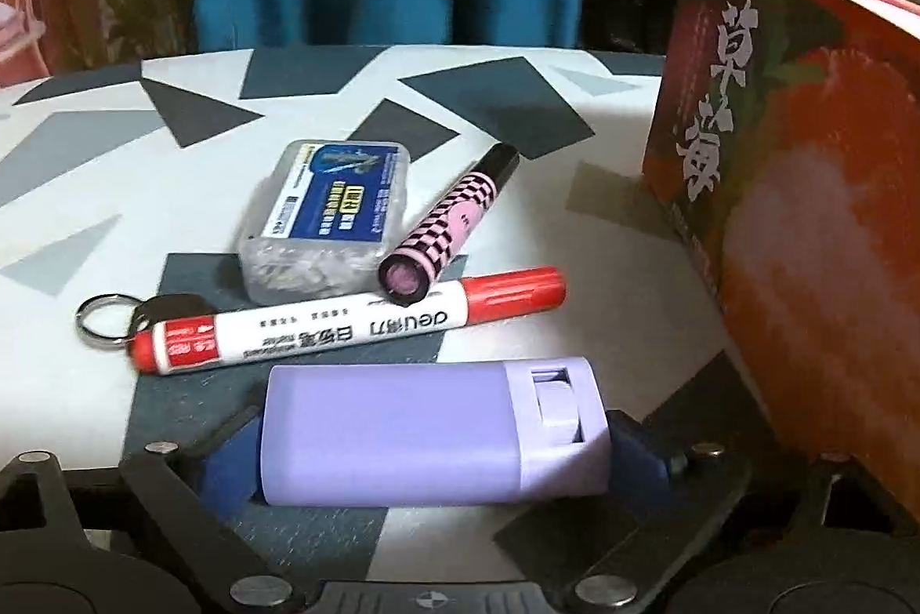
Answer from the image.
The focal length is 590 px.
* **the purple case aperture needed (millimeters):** 34
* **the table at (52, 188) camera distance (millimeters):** 254
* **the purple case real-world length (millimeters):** 79
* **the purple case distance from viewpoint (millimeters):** 127
